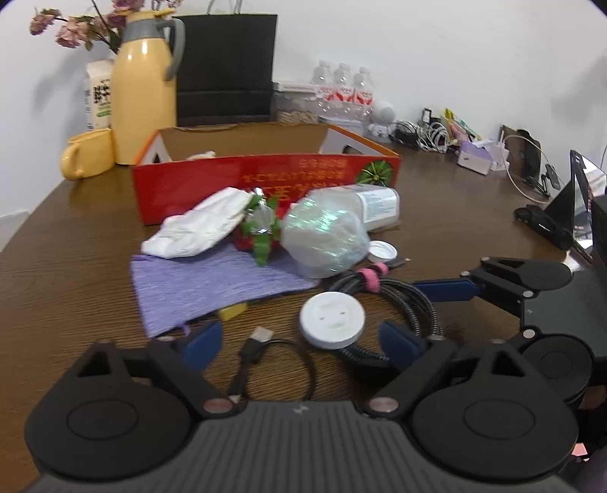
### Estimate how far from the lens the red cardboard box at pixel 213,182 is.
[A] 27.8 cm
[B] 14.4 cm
A

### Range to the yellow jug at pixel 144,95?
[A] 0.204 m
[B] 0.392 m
B

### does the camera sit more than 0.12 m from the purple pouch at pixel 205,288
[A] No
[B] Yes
B

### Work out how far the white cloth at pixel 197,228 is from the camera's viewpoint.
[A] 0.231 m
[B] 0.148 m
A

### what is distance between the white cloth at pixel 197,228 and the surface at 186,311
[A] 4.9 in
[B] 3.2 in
B

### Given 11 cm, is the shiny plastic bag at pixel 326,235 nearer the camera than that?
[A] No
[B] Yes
A

